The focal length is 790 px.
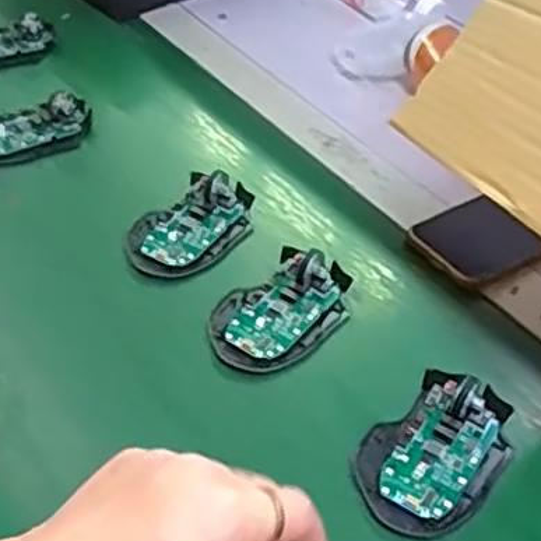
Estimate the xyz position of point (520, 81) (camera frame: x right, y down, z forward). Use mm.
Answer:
(141, -105, 464)

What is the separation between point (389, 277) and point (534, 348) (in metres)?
0.112

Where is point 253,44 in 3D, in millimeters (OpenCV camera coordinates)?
(-19, -234, 844)

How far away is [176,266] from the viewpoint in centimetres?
57.8

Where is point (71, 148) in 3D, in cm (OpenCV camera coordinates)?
(-17.4, -10.5, 69.2)

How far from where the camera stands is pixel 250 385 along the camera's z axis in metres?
0.510

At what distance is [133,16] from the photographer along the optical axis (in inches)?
33.43

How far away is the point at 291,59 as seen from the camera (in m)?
0.825

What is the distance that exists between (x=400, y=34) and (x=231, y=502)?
0.620 metres

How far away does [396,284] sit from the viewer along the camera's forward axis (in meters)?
0.578

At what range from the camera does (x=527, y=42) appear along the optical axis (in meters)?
0.468

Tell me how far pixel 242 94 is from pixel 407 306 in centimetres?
31.4

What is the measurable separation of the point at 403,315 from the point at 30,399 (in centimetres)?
26.0

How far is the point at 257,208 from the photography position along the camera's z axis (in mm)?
627

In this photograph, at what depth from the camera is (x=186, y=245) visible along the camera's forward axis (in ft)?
1.939

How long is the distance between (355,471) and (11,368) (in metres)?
0.231

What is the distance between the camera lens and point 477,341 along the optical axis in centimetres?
54.8
